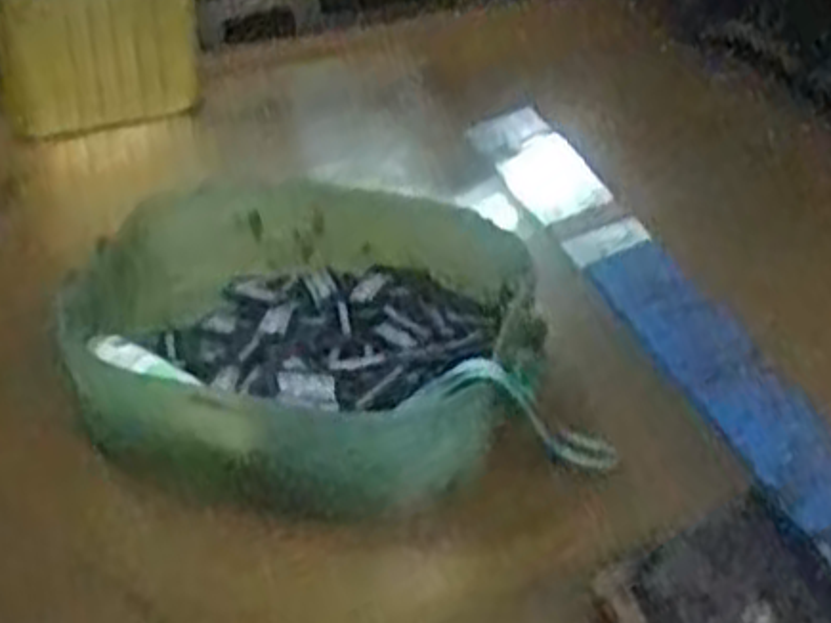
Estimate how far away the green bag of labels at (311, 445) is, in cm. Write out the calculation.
Edge pixels: (58, 347), (544, 347)
Actual span ~ 17.8 cm
Span in the image = 544 - 58 = 486 px
Focal length ~ 1380 px
Distance = focal length * actual span / span in the image = 1380 * 17.8 / 486 = 50.5 cm
